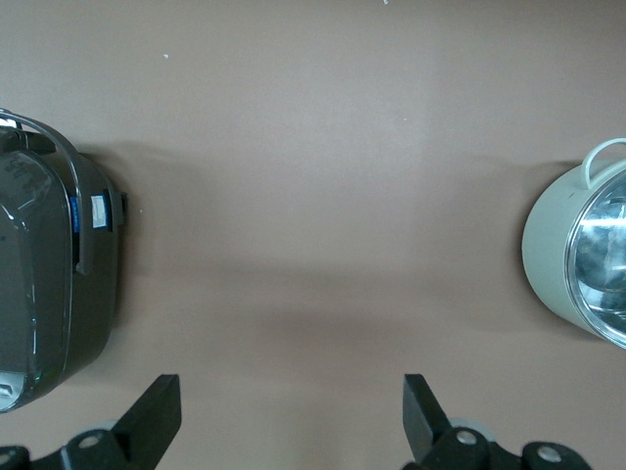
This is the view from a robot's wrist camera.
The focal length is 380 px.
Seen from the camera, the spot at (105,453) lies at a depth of 3.9 inches.
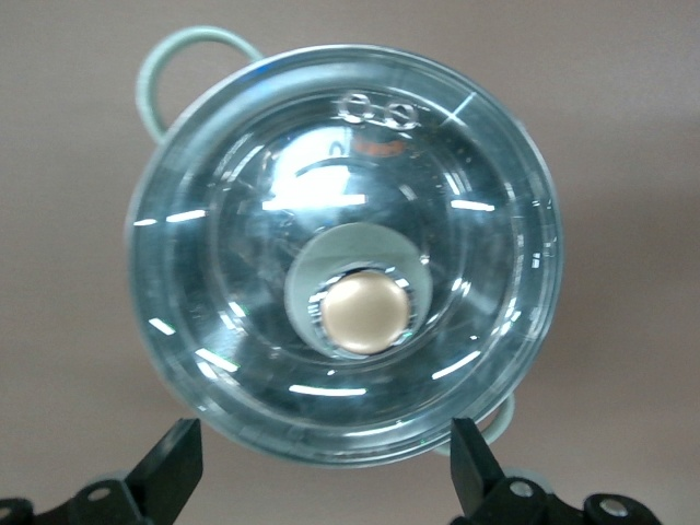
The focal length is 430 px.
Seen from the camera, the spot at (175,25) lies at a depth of 12.6 inches.
